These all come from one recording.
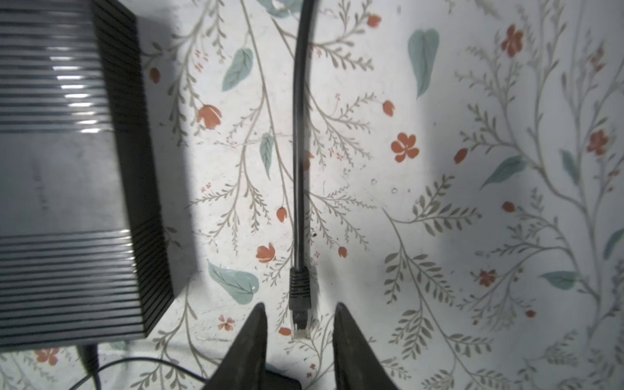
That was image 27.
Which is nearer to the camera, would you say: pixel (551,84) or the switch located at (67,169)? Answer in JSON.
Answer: {"result": "switch located at (67,169)"}
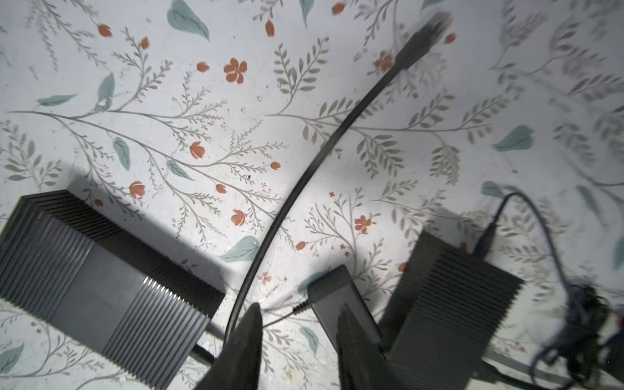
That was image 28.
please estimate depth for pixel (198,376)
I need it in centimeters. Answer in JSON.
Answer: {"result_cm": 18.2}
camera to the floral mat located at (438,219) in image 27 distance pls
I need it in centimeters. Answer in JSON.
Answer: {"result_cm": 13.9}
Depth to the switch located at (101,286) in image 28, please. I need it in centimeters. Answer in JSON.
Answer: {"result_cm": 14.5}
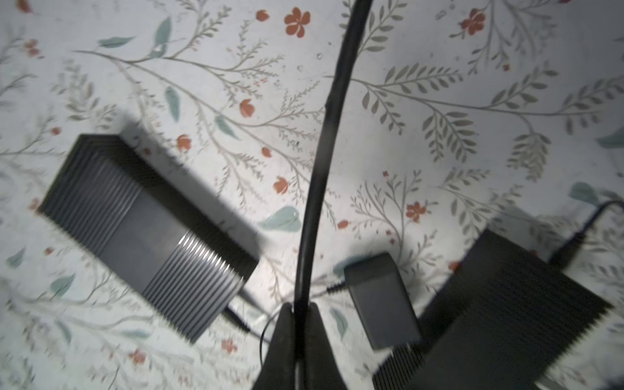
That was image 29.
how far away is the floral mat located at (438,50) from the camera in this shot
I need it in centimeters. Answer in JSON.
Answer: {"result_cm": 13.7}
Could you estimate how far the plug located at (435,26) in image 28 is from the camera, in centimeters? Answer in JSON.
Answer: {"result_cm": 15.9}
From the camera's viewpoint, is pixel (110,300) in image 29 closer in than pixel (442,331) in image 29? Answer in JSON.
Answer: {"result": false}
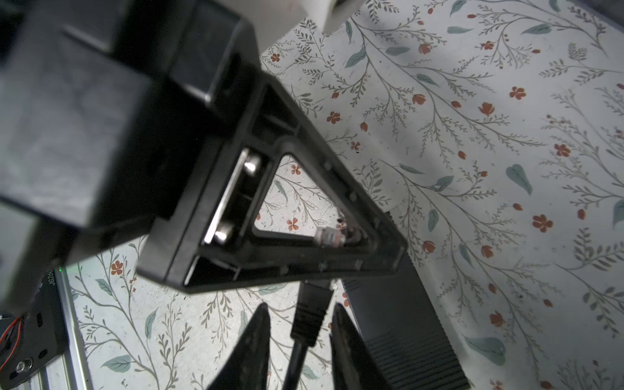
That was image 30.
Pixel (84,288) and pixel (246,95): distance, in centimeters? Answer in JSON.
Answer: {"result_cm": 34.2}
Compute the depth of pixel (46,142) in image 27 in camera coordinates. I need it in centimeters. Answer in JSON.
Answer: {"result_cm": 8.5}
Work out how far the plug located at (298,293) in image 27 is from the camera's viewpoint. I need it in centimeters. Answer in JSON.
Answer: {"result_cm": 12.9}
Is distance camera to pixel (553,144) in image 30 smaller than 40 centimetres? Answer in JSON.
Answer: {"result": true}
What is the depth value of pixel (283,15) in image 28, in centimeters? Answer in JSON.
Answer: {"result_cm": 15.5}
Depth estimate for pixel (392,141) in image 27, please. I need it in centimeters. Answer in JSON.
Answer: {"result_cm": 12.7}
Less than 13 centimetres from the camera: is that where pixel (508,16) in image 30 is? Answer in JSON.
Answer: {"result": false}
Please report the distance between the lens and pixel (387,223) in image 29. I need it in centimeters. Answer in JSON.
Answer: {"result_cm": 15.7}
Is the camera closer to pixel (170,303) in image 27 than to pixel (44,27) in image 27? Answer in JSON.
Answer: {"result": false}
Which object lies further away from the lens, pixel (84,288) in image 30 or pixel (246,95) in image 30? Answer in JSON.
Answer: {"result": "pixel (84,288) in image 30"}
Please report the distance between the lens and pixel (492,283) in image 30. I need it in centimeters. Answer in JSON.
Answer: {"result_cm": 20.7}
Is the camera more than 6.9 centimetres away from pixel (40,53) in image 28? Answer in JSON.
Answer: {"result": true}
